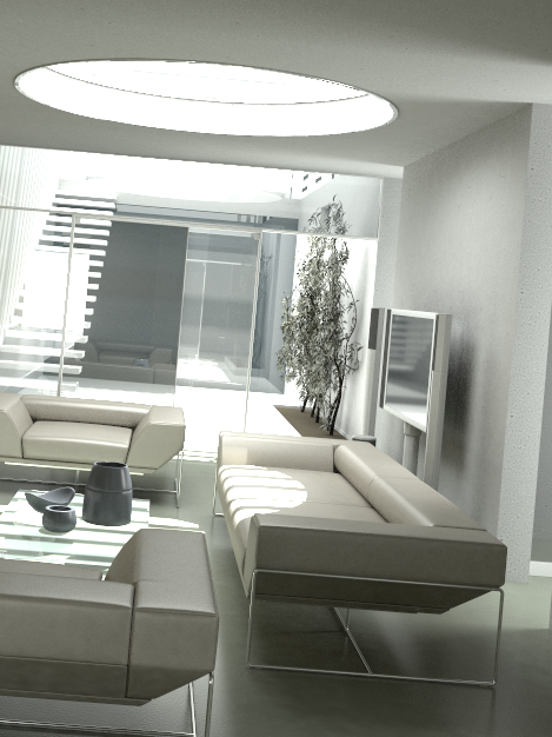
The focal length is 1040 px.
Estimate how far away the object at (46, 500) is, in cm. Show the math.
Edge pixels: (26, 500), (75, 494)
Actual span ≈ 26.9 cm
Apparent span = √((75 − 26)² + (500 − 494)²) = 49 px
Distance from the camera = focal length × actual span ÷ apparent span = 1040 × 26.9 ÷ 49 = 570.9 cm
